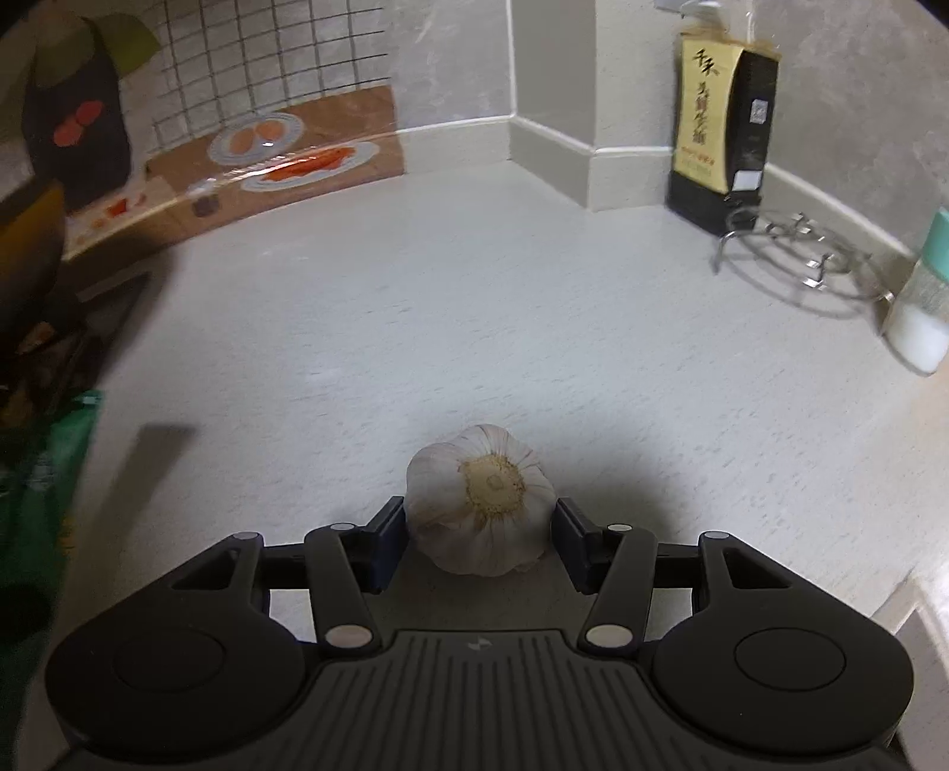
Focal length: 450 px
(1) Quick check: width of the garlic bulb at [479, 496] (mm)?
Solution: 43 millimeters
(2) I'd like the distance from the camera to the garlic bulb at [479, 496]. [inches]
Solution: 4.8 inches
